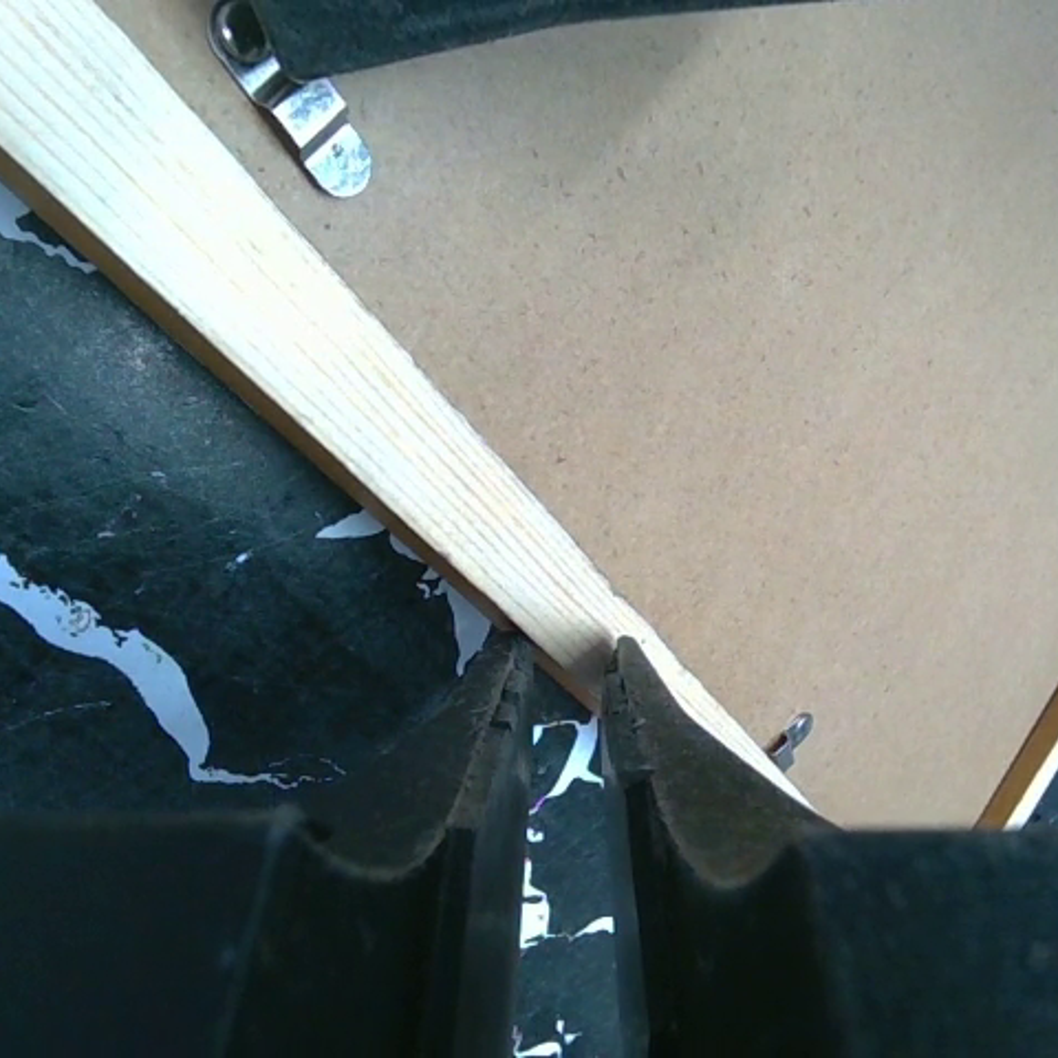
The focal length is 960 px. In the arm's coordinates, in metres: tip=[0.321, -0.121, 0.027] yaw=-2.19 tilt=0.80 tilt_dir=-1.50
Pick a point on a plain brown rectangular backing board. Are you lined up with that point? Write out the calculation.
Plain brown rectangular backing board: at (836, 274)
Spot straight below the gripper: (560, 651)
Offset right in the picture ~ 0.068 m
Offset up in the picture ~ 0.052 m
Picture right, in the arm's axes = (cos(yaw), sin(yaw)) = (cos(-2.19), sin(-2.19)) = (-0.580, -0.814)
Picture up, in the arm's axes = (-sin(yaw), cos(yaw)) = (0.814, -0.580)
Move = offset right * picture right + offset up * picture up = 0.068 * (-0.580, -0.814) + 0.052 * (0.814, -0.580) = (0.003, -0.086) m
New position = tip + move = (0.321, -0.121) + (0.003, -0.086) = (0.324, -0.207) m
Distance to move = sqrt(0.003**2 + (-0.086)**2) = 0.086 m
Lined up (within 0.02 m)? 0.086 >= 0.02, so no
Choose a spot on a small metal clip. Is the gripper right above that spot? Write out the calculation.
Small metal clip: at (303, 104)
Spot straight below the gripper: (560, 651)
Offset right in the picture ~ -0.032 m
Offset up in the picture ~ 0.078 m
Picture right, in the arm's axes = (cos(yaw), sin(yaw)) = (cos(-2.19), sin(-2.19)) = (-0.580, -0.814)
Picture up, in the arm's axes = (-sin(yaw), cos(yaw)) = (0.814, -0.580)
Move = offset right * picture right + offset up * picture up = -0.032 * (-0.580, -0.814) + 0.078 * (0.814, -0.580) = (0.082, -0.019) m
New position = tip + move = (0.321, -0.121) + (0.082, -0.019) = (0.403, -0.140) m
Distance to move = sqrt(0.082**2 + (-0.019)**2) = 0.084 m
Lined up (within 0.02 m)? 0.084 >= 0.02, so no
